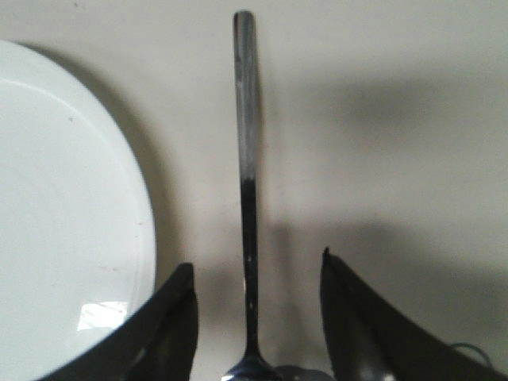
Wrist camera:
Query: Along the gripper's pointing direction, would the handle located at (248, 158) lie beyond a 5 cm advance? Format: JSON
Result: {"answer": true}
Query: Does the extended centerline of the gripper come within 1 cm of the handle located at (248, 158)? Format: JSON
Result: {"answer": false}
